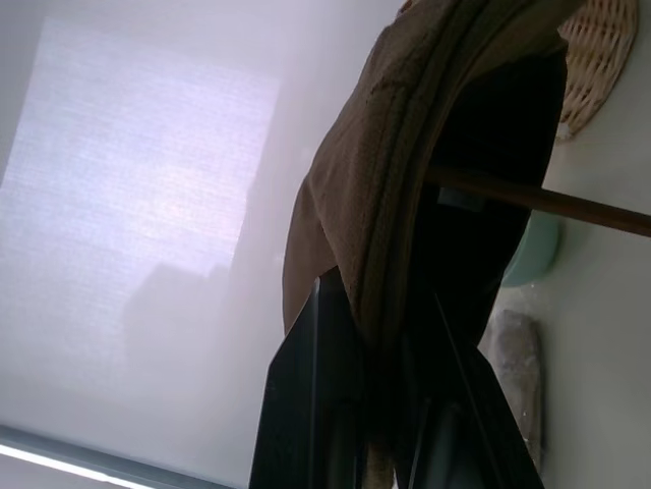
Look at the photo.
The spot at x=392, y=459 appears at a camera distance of 2.8 inches.
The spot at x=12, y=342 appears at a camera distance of 31.4 inches.
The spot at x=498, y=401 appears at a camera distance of 2.4 inches.
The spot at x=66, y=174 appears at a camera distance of 29.3 inches.
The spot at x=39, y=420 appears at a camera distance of 32.2 inches.
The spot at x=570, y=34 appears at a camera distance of 17.1 inches.
